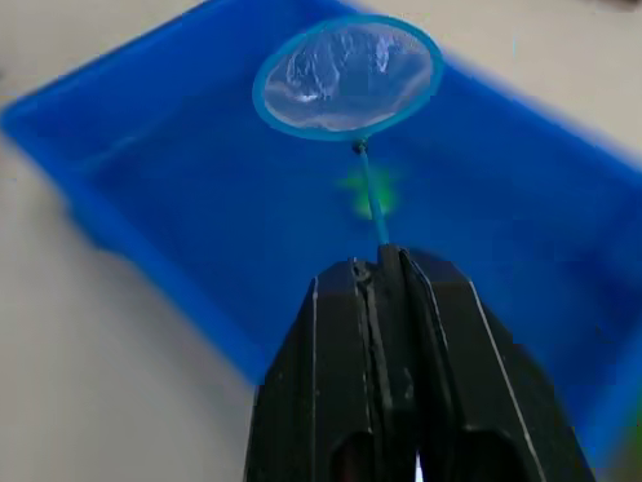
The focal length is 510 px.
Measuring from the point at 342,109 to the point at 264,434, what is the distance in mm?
155

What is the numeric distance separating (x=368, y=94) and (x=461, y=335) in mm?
147

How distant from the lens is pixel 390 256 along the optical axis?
0.297 ft

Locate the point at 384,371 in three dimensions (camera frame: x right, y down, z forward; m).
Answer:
(0.008, 0.016, 0.063)

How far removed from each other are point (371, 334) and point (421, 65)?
150mm

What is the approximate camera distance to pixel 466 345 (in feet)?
0.205

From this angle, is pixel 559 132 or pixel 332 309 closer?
pixel 332 309

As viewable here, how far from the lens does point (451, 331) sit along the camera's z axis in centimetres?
6.4

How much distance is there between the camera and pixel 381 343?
6.7 centimetres

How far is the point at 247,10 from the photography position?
0.316m

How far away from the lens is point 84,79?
27.9 centimetres

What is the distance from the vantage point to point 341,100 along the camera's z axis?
7.79 inches

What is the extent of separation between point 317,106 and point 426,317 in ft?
0.478

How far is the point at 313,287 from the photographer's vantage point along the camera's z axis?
0.078 metres

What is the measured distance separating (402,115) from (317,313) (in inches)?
5.37

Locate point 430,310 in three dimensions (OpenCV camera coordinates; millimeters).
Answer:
(15, 9, 68)

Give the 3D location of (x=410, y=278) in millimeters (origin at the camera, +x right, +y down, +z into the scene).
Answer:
(14, 6, 79)

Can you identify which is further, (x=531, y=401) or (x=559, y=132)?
(x=559, y=132)

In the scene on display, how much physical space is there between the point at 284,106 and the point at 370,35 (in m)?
0.044

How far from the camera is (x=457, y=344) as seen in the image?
6.2cm

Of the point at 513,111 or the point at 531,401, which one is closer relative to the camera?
the point at 531,401
